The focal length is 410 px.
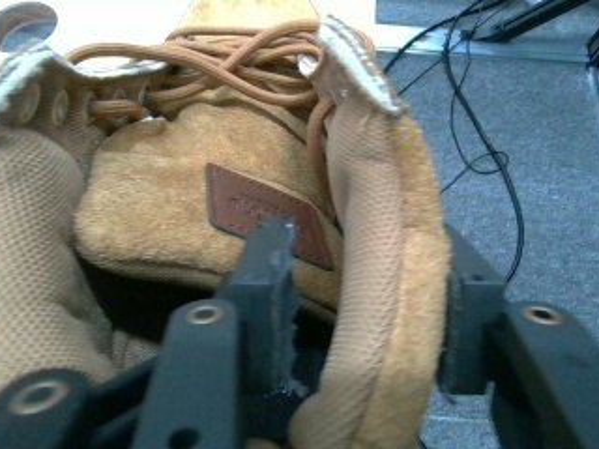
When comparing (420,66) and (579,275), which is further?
(420,66)

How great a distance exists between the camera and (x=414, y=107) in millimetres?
1036

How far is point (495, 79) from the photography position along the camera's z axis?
106.1 centimetres

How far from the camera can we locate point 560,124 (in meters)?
1.01

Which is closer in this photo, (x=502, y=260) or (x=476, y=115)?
(x=502, y=260)

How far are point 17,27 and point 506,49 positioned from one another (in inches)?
45.70

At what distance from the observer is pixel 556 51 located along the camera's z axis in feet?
3.57

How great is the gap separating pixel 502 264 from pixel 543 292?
0.10 meters

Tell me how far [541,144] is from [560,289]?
14.39 inches

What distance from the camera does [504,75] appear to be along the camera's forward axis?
1.06 metres

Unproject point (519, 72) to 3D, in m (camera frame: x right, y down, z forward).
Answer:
(0.593, -0.412, 1.069)

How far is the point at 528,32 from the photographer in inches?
43.85

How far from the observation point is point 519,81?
1.06 metres

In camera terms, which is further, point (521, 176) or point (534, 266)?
point (521, 176)

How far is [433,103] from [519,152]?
24.5 cm

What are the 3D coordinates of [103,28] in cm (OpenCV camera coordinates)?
(-13.8, -13.8, 29.0)

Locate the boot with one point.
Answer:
(19, 246)

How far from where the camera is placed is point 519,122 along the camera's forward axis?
1013mm
